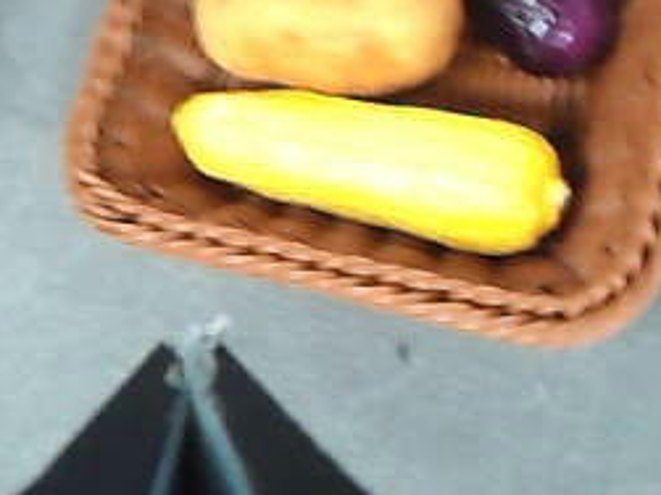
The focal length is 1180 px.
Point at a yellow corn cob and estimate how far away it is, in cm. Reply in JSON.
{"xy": [475, 182], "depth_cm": 36.3}
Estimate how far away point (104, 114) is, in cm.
38.8
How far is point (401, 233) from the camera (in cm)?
39.0
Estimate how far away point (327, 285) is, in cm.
35.4
